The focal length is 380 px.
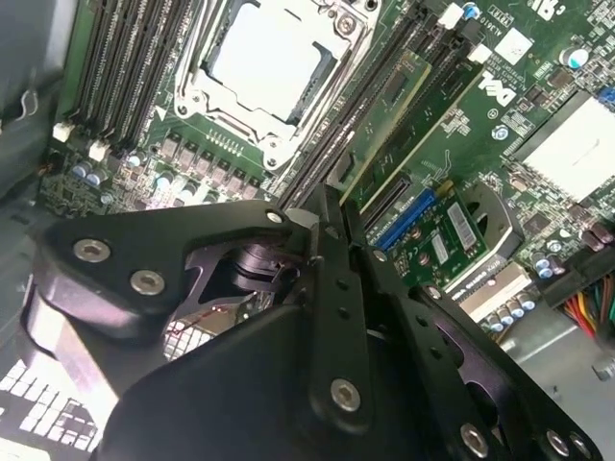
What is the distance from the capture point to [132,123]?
0.21 meters

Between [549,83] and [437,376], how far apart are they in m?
0.17

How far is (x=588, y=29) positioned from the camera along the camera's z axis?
0.559 ft

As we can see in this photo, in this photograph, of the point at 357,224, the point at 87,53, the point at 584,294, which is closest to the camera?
the point at 357,224

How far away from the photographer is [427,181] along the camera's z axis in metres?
0.22

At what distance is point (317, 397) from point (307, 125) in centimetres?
16.4

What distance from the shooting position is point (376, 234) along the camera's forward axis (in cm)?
24.3

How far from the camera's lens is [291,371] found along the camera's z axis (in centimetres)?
7.2

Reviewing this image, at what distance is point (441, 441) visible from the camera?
0.06 m

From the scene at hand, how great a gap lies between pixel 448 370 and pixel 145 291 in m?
0.06

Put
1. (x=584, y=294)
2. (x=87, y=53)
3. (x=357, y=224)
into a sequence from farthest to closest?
(x=584, y=294) > (x=87, y=53) > (x=357, y=224)

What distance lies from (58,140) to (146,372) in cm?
21.3

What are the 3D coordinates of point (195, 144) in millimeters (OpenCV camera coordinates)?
(-63, -48, 218)

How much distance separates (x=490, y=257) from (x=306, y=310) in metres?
0.11

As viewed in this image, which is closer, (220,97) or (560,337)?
(220,97)

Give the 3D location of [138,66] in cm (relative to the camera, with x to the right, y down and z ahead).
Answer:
(-8.6, -8.3, 19.4)

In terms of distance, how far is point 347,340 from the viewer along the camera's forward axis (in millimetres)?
77

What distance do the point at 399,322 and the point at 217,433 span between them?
0.173 ft

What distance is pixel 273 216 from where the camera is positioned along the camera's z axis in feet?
0.39

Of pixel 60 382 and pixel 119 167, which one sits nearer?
pixel 60 382

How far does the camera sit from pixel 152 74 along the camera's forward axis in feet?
0.64

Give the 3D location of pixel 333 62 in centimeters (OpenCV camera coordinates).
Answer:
(1.3, -7.9, 18.3)
